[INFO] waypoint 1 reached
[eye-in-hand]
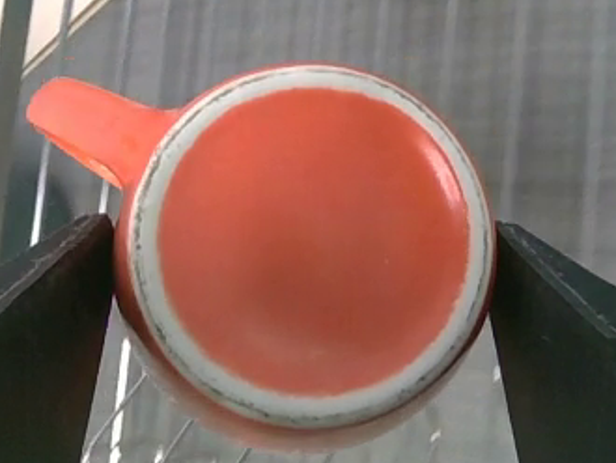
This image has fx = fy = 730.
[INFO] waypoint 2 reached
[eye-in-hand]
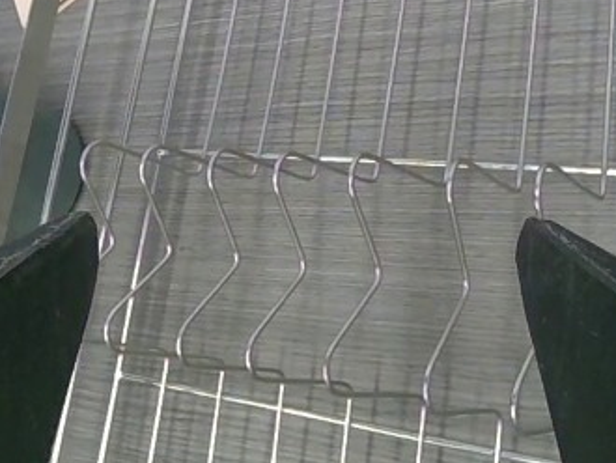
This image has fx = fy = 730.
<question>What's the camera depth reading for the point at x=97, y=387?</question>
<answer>about 38.4 centimetres</answer>
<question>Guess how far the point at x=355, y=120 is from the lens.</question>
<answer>about 34.9 centimetres</answer>
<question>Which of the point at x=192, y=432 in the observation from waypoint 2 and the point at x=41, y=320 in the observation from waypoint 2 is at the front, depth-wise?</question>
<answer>the point at x=41, y=320 in the observation from waypoint 2</answer>
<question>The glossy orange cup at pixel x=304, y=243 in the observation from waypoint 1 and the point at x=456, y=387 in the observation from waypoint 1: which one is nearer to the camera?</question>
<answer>the glossy orange cup at pixel x=304, y=243 in the observation from waypoint 1</answer>
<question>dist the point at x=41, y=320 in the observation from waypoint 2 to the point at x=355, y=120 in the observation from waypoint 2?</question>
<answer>about 24.4 centimetres</answer>
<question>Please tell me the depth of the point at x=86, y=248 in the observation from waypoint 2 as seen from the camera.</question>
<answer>about 14.6 centimetres</answer>
